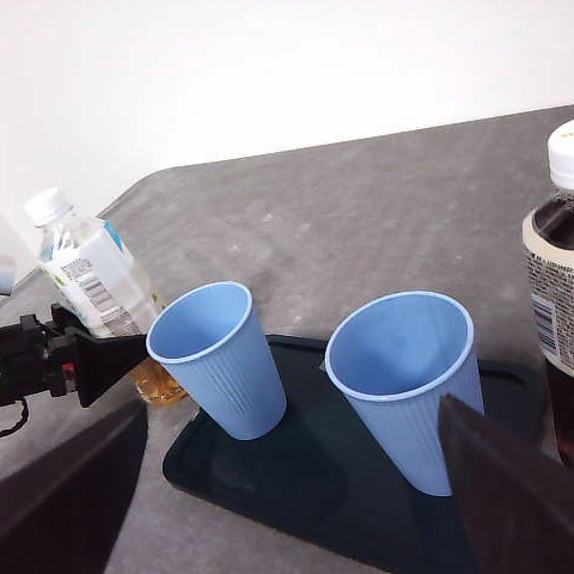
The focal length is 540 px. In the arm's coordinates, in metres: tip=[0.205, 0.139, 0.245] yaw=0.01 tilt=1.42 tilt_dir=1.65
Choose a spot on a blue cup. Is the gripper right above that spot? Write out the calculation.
Blue cup: at (400, 353)
Spot straight below the gripper: below the picture
Error right in the picture ≈ 0.012 m
Error up in the picture ≈ 0.181 m
Picture right, in the arm's axes = (cos(yaw), sin(yaw)) = (cos(0.01), sin(0.01)) = (1.000, 0.010)
Picture up, in the arm's axes = (-sin(yaw), cos(yaw)) = (-0.010, 1.000)
Move = error right × picture right + error up × picture up = 0.012 × (1.000, 0.010) + 0.181 × (-0.010, 1.000) = (0.010, 0.181) m
Goal = tip + move = (0.205, 0.139) + (0.010, 0.181) = (0.215, 0.320) m
Distance to move = √(0.010² + 0.181²) = 0.181 m
Lined up (within 0.02 m)? 0.181 ≥ 0.02, so no
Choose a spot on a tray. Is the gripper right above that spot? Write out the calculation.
Tray: at (315, 478)
Spot straight below the gripper: below the picture
Error right in the picture ≈ -0.074 m
Error up in the picture ≈ 0.161 m
Picture right, in the arm's axes = (cos(yaw), sin(yaw)) = (cos(0.01), sin(0.01)) = (1.000, 0.010)
Picture up, in the arm's axes = (-sin(yaw), cos(yaw)) = (-0.010, 1.000)
Move = error right × picture right + error up × picture up = -0.074 × (1.000, 0.010) + 0.161 × (-0.010, 1.000) = (-0.076, 0.160) m
Goal = tip + move = (0.205, 0.139) + (-0.076, 0.160) = (0.129, 0.299) m
Distance to move = √((-0.076)² + 0.160²) = 0.177 m
Lined up (within 0.02 m)? 0.177 ≥ 0.02, so no
